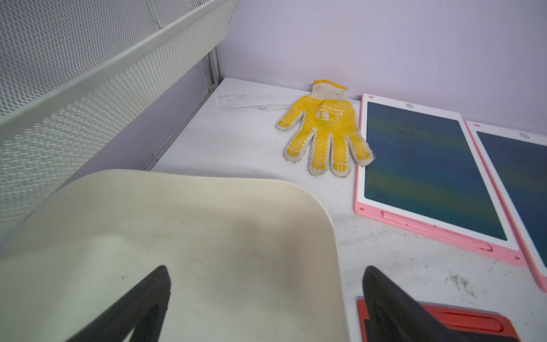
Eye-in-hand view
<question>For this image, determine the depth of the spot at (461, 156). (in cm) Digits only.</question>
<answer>31.4</answer>
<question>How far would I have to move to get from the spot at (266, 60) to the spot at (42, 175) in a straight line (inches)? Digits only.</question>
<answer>17.4</answer>
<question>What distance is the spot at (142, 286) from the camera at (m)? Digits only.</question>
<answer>0.075</answer>
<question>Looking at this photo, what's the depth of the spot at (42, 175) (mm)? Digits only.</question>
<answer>86</answer>
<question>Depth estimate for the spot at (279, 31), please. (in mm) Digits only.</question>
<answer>398</answer>
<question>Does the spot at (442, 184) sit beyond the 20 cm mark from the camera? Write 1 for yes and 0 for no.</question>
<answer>1</answer>
